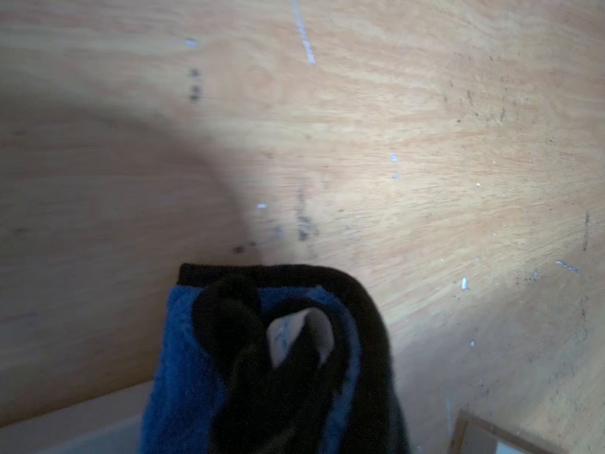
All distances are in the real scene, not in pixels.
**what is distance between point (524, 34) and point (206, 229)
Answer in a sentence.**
A string stretched from point (524, 34) to point (206, 229) would measure 0.319 meters.

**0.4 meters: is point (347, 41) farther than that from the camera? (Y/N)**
N

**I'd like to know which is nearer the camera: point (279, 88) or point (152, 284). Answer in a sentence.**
Of point (279, 88) and point (152, 284), nearest the camera position is point (152, 284).

